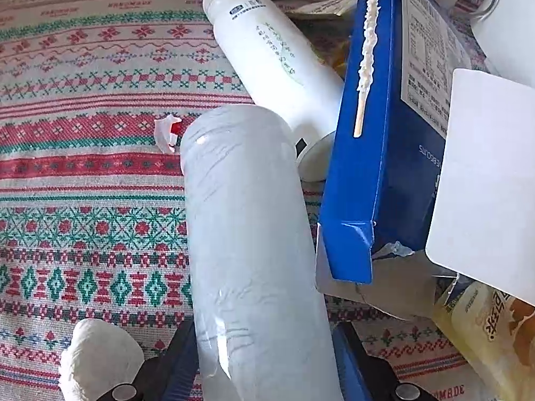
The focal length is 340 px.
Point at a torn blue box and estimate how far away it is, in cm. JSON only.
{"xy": [394, 109], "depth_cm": 10.8}
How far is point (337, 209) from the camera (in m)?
0.11
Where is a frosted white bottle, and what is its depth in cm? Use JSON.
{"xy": [273, 400], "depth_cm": 8.3}
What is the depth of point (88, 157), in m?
0.17
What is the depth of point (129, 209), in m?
0.16
